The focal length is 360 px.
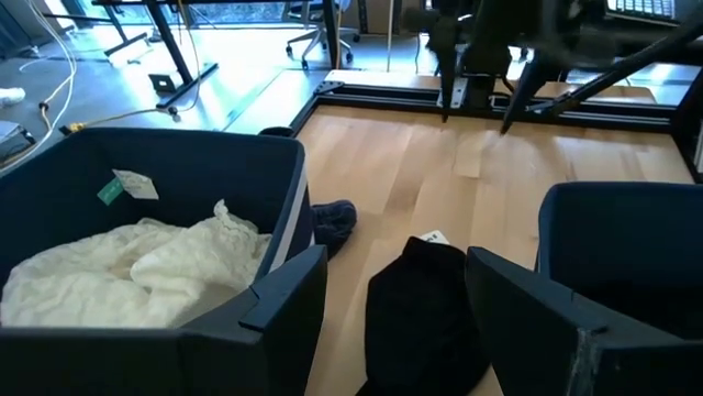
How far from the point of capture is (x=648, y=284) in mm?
275

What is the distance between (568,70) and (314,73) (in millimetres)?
2963

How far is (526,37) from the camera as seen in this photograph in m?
0.30

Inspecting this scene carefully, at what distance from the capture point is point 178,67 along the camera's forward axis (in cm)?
290.9

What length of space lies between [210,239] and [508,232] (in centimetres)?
43.5

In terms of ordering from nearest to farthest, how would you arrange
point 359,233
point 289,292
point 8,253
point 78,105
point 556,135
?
point 289,292
point 8,253
point 359,233
point 556,135
point 78,105

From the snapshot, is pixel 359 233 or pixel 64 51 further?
pixel 64 51

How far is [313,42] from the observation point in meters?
3.22

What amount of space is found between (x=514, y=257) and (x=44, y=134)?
343.8 centimetres

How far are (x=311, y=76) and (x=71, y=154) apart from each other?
283.6 centimetres

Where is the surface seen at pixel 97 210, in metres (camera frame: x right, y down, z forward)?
(-0.285, 0.010, 0.390)

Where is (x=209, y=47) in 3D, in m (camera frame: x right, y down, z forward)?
(-1.490, -1.572, 3.616)

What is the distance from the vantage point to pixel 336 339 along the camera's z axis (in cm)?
45.4

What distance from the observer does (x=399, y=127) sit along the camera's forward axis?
2.558 feet

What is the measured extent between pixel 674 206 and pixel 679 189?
12 millimetres

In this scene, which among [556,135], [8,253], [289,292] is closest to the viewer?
[289,292]

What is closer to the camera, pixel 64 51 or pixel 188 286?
pixel 188 286

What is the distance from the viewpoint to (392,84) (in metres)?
0.90

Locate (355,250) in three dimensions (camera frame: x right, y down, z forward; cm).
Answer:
(0.1, 7.5, 55.1)

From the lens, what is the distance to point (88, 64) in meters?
3.60

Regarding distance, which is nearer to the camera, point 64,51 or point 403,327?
point 403,327

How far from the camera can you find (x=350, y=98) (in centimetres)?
85.6

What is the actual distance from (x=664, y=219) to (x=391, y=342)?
0.28 meters
